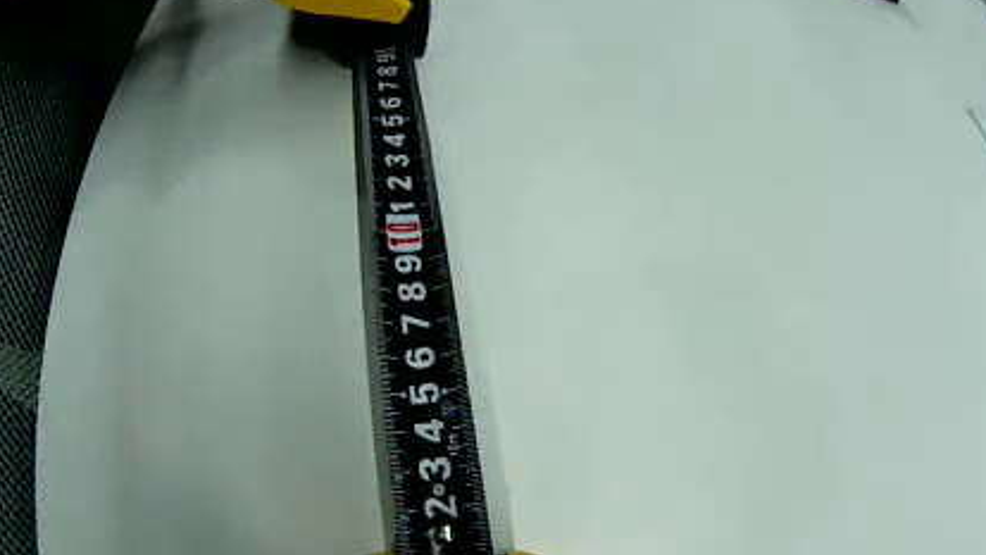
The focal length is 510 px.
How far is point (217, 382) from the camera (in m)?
0.148
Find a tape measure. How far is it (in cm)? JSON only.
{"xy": [425, 413], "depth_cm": 12.1}
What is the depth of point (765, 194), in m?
0.167
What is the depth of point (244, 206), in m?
0.173
